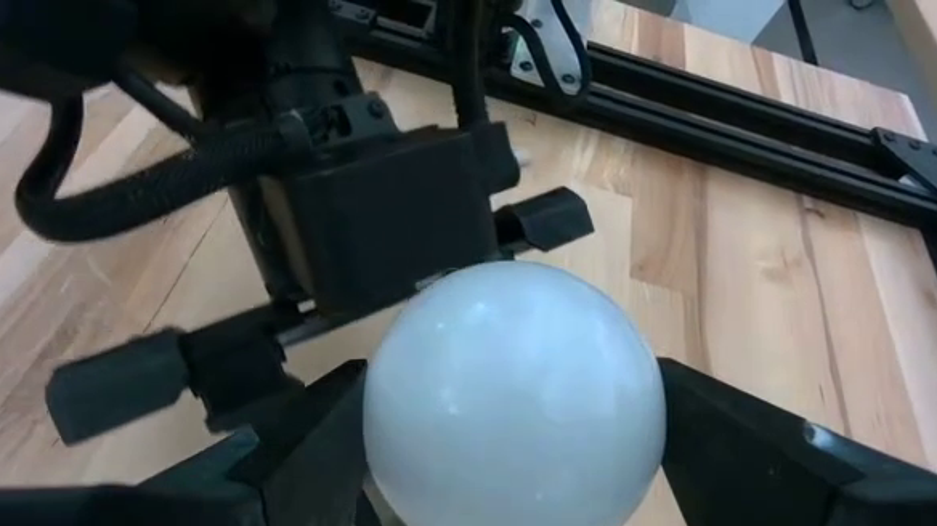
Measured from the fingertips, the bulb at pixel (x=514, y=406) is 2.5 centimetres away.
